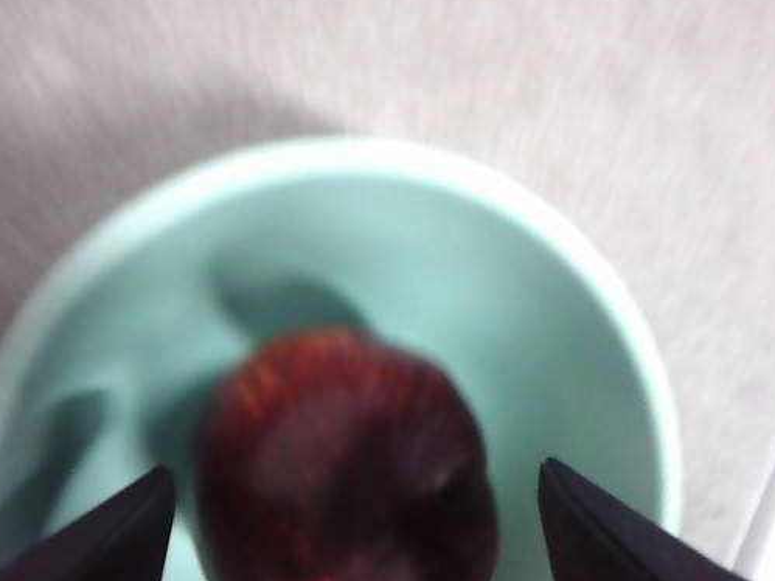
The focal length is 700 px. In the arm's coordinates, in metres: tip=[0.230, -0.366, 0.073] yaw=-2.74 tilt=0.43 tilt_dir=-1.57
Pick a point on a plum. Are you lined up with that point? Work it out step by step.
Plum: pixel (347, 516)
Where the gripper would land: (365, 482)
Gap right in the picture ~ -0.006 m
Gap up in the picture ~ -0.001 m
Picture right, in the arm's axes = (cos(yaw), sin(yaw)) = (cos(-2.74), sin(-2.74)) = (-0.920, -0.391)
Picture up, in the arm's axes = (-sin(yaw), cos(yaw)) = (0.391, -0.920)
Move = gap right * picture right + gap up * picture up = -0.006 * (-0.920, -0.391) + (-0.001) * (0.391, -0.920) = (0.005, 0.003) m
Goal = tip + move = (0.230, -0.366) + (0.005, 0.003) = (0.235, -0.363) m
Length of the move = sqrt(0.005**2 + 0.003**2) = 0.006 m
Lined up (within 0.02 m)? 0.006 < 0.02, so yes
